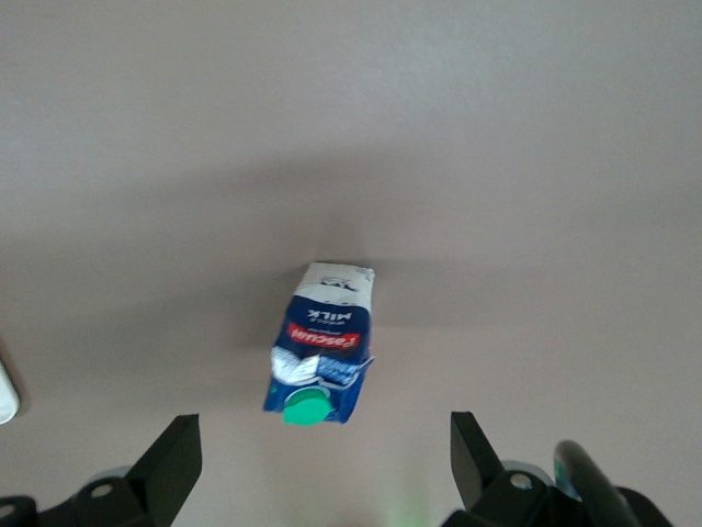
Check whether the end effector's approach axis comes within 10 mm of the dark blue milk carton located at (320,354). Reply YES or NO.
NO
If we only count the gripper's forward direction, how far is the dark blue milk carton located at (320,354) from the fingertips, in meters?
About 0.139 m
